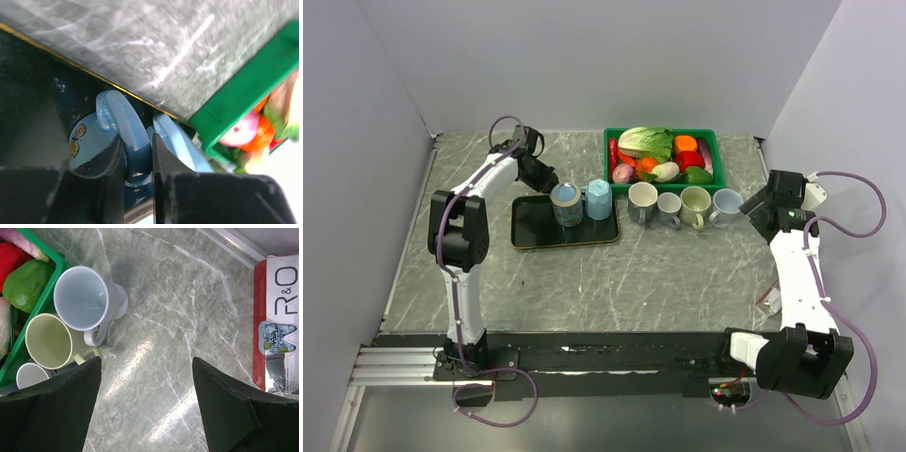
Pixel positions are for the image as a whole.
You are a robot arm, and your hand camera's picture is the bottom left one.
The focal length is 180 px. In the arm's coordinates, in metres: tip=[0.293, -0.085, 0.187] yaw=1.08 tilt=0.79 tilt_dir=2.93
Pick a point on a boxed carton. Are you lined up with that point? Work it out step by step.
Boxed carton: pixel (278, 321)
Spot straight below the gripper: (178, 337)
Gap right in the picture ≈ 0.138 m
Gap up in the picture ≈ 0.030 m
Picture right, in the arm's axes = (cos(yaw), sin(yaw)) = (cos(1.08), sin(1.08)) = (0.471, 0.882)
Picture up, in the arm's axes = (-sin(yaw), cos(yaw)) = (-0.882, 0.471)
Move = gap right × picture right + gap up × picture up = 0.138 × (0.471, 0.882) + 0.030 × (-0.882, 0.471) = (0.039, 0.136) m
New position = tip + move = (0.293, -0.085) + (0.039, 0.136) = (0.332, 0.051) m
Distance to move = √(0.039² + 0.136²) = 0.141 m
Lined up (within 0.02 m)? 0.141 ≥ 0.02, so no
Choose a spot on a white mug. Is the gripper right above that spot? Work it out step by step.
White mug: pixel (81, 298)
Spot straight below the gripper: (178, 337)
Gap right in the picture ≈ -0.135 m
Gap up in the picture ≈ 0.063 m
Picture right, in the arm's axes = (cos(yaw), sin(yaw)) = (cos(1.08), sin(1.08)) = (0.471, 0.882)
Picture up, in the arm's axes = (-sin(yaw), cos(yaw)) = (-0.882, 0.471)
Move = gap right × picture right + gap up × picture up = -0.135 × (0.471, 0.882) + 0.063 × (-0.882, 0.471) = (-0.119, -0.089) m
New position = tip + move = (0.293, -0.085) + (-0.119, -0.089) = (0.174, -0.174) m
Distance to move = √((-0.119)² + (-0.089)²) = 0.149 m
Lined up (within 0.02 m)? 0.149 ≥ 0.02, so no
